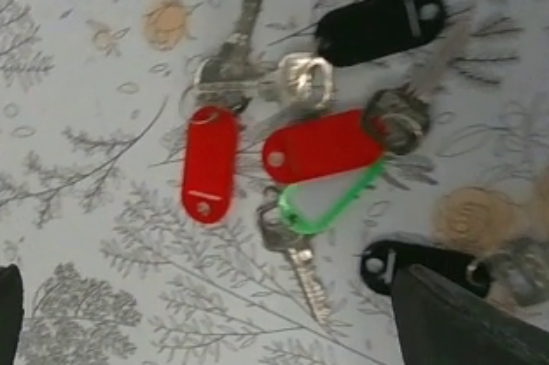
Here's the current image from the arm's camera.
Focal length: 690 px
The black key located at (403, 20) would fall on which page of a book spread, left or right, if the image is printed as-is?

Right.

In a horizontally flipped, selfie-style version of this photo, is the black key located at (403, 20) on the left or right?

Left.

